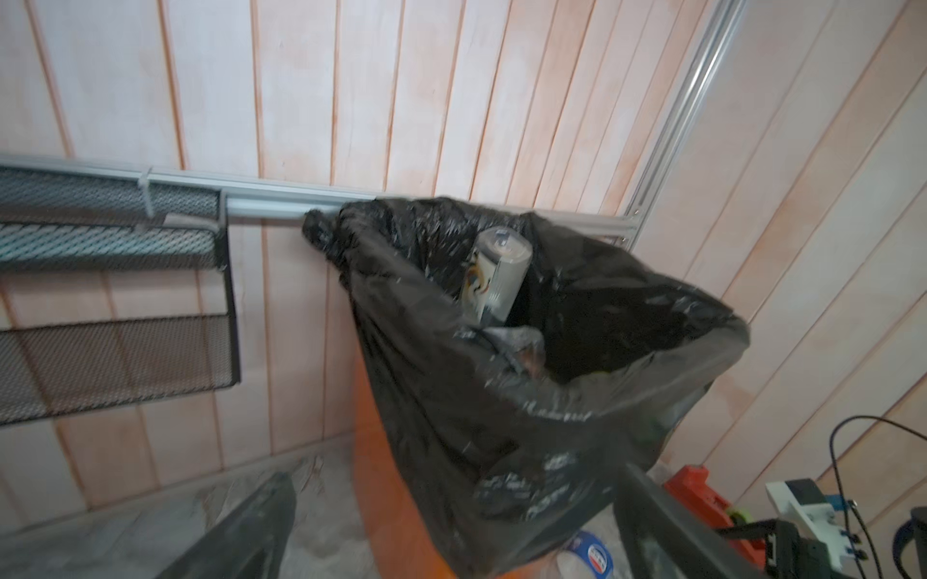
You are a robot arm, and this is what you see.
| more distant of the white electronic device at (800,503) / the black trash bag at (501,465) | the white electronic device |
